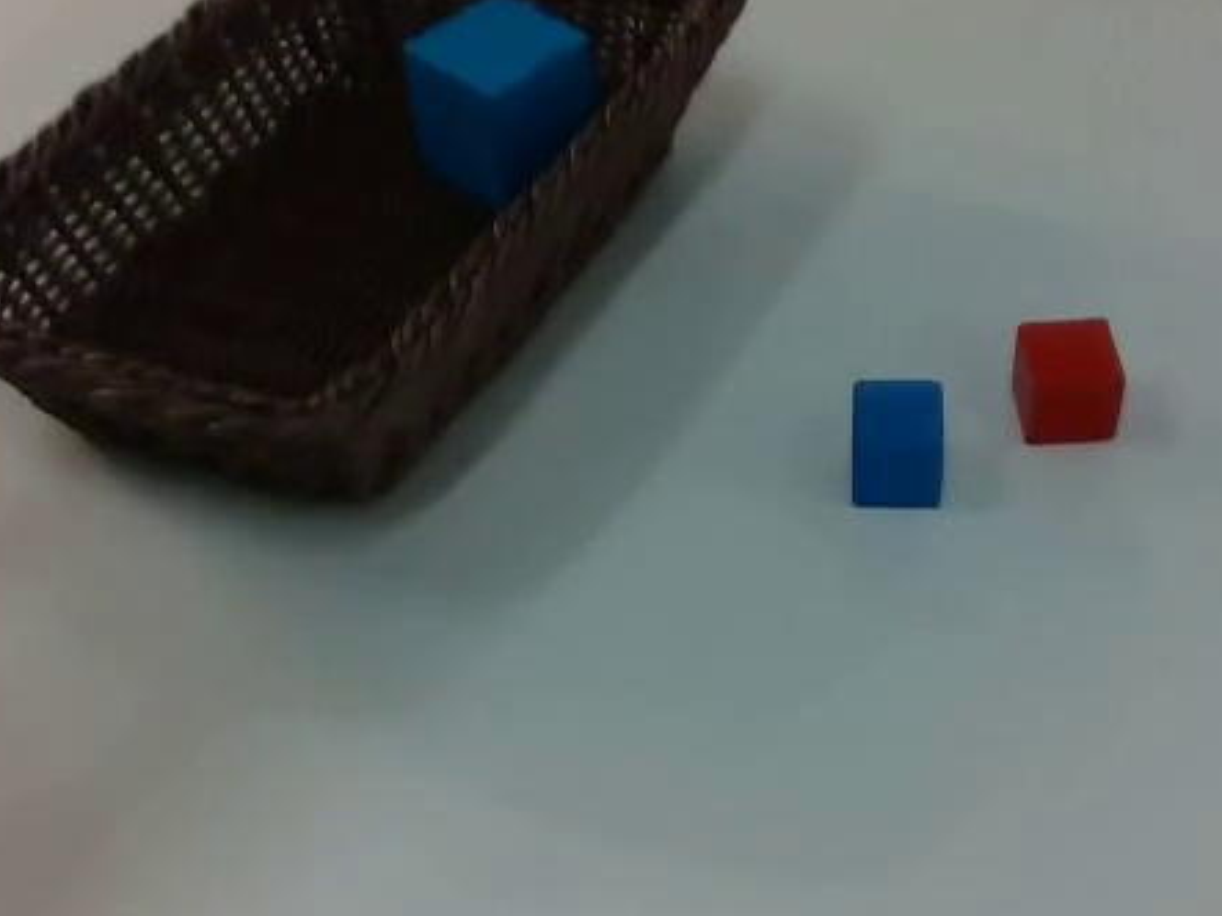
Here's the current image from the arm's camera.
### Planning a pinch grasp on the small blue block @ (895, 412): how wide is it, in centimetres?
Just about 2.7 centimetres.

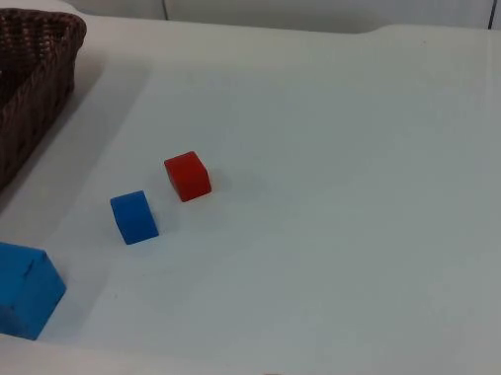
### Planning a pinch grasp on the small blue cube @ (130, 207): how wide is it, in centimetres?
Just about 2.8 centimetres.

